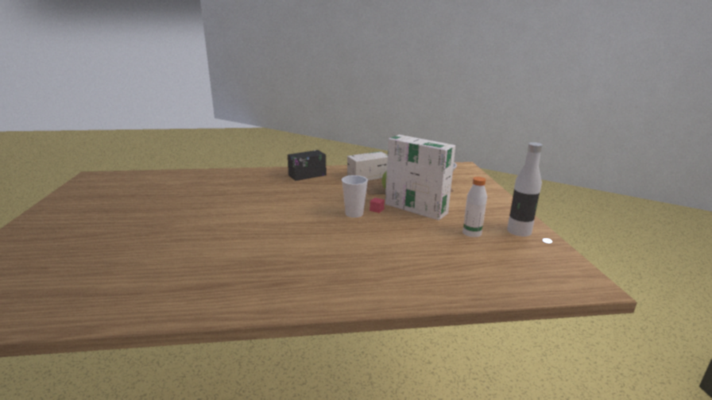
Query: i need the depth for the box near (419, 175)
Result: about 1.13 meters
Query: Farther one, pixel (32, 365) or the bottle near (526, 194)?
Result: pixel (32, 365)
Query: Could you estimate how far pixel (350, 160) is from the camera?
Result: about 1.40 meters
Query: How far away from the viewer does pixel (209, 348) sit?
Result: about 1.91 meters
Query: depth of pixel (428, 148)
Result: about 1.09 meters
Query: which one closer to camera, pixel (292, 175) or pixel (129, 386)?
Result: pixel (292, 175)
